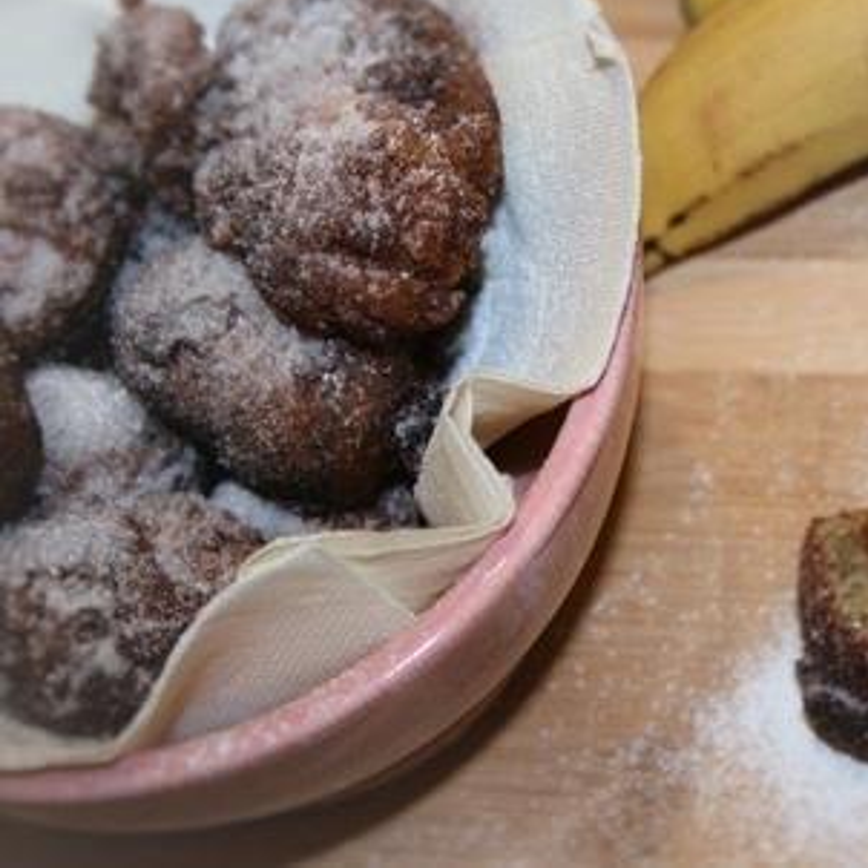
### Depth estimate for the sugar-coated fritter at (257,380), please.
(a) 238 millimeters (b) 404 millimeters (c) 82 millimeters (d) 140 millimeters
(b) 404 millimeters

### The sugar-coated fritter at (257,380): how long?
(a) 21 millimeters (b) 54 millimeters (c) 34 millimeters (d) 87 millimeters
(b) 54 millimeters

